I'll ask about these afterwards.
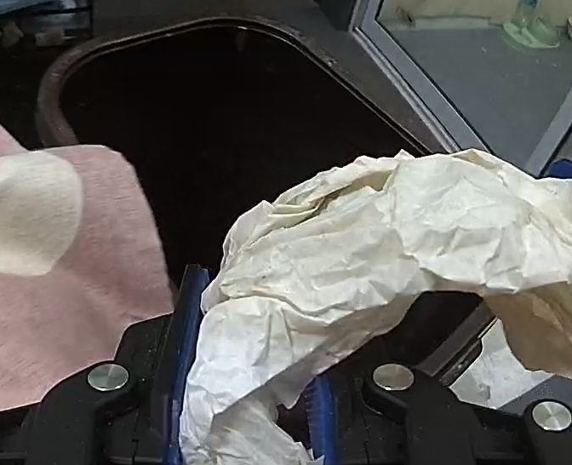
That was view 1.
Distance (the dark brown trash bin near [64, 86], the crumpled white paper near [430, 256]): 28 cm
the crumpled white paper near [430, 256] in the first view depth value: 9 cm
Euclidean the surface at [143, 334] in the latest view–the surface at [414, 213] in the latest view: 6 cm
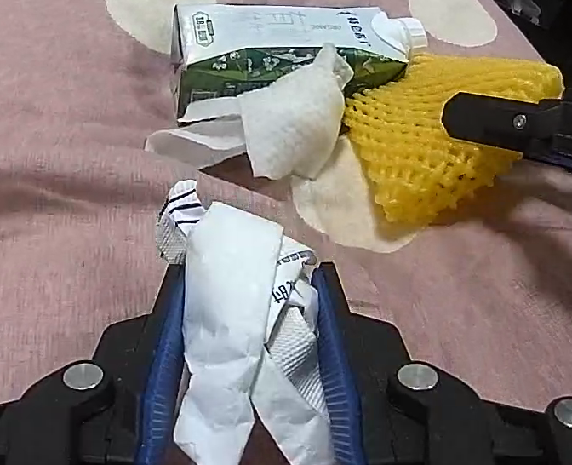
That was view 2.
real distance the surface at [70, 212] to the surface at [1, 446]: 10 cm
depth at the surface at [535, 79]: 20 cm
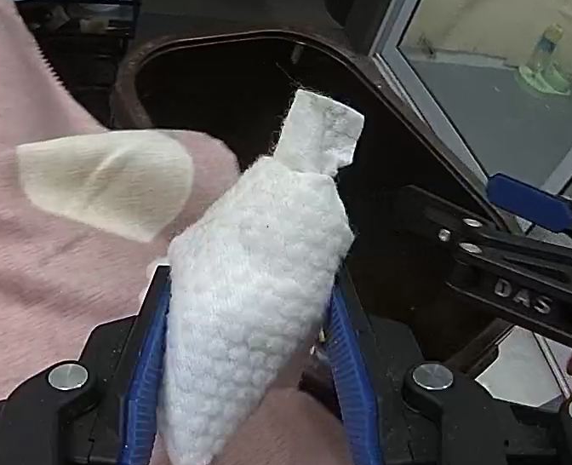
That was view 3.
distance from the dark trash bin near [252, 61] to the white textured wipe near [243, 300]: 34 cm
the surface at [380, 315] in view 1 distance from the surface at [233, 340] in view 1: 3 cm
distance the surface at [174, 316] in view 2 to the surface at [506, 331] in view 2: 11 cm
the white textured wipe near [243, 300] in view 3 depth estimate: 11 cm
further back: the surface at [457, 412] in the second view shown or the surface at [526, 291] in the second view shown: the surface at [526, 291] in the second view shown
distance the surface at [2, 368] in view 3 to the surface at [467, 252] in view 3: 15 cm
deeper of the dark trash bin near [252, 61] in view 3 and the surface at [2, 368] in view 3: the dark trash bin near [252, 61] in view 3
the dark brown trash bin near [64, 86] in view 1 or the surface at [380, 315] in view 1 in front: the surface at [380, 315] in view 1
